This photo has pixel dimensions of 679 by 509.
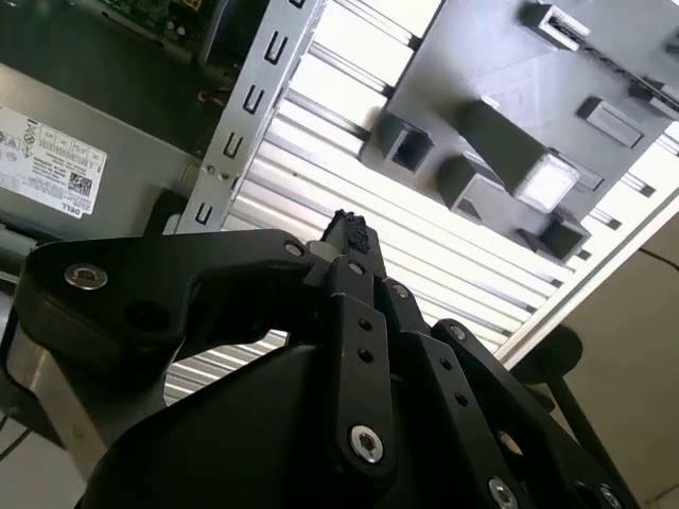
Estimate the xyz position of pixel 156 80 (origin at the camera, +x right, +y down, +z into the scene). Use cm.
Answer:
(-11.1, -10.6, 25.4)

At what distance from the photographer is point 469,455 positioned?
68 millimetres

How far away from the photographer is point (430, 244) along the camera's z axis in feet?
1.346

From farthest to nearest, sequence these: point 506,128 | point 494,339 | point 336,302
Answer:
point 494,339 → point 506,128 → point 336,302

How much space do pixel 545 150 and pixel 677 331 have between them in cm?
185.9

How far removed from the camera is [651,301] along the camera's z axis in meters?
1.514

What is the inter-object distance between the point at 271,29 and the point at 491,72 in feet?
0.735

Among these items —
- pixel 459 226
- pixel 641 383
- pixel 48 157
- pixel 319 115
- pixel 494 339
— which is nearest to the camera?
pixel 48 157

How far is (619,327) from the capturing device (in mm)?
1576

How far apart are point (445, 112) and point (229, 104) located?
21.7cm

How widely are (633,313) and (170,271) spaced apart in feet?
6.105

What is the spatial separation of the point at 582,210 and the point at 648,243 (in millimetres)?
1271

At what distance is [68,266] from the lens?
0.070 m

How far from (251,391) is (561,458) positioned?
0.062 m

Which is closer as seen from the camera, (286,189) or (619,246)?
(286,189)

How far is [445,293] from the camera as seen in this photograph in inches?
17.46

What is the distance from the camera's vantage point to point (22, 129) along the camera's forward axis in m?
0.192

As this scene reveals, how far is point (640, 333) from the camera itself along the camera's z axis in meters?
1.598

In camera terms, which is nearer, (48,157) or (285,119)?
(48,157)

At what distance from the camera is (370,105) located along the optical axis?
339 millimetres

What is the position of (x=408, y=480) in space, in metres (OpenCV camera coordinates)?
(0.012, 0.037, 0.068)

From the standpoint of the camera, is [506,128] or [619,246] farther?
[619,246]

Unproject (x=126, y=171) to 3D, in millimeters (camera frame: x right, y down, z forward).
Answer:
(-103, -40, 203)
